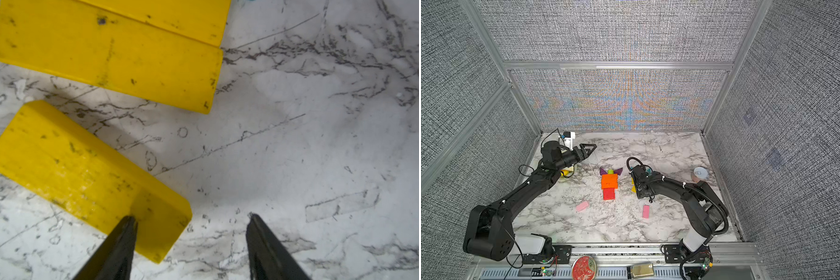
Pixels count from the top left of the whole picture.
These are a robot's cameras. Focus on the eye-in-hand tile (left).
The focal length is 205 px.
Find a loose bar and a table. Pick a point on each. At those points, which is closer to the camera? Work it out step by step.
Loose bar: at (84, 179), depth ~ 8.9 cm
Table: at (350, 125), depth ~ 13.1 cm
Comparison: 8.9 < 13.1
Closer to the camera: loose bar
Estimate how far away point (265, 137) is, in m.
0.121
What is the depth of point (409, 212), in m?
0.150
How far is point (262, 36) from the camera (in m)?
0.113
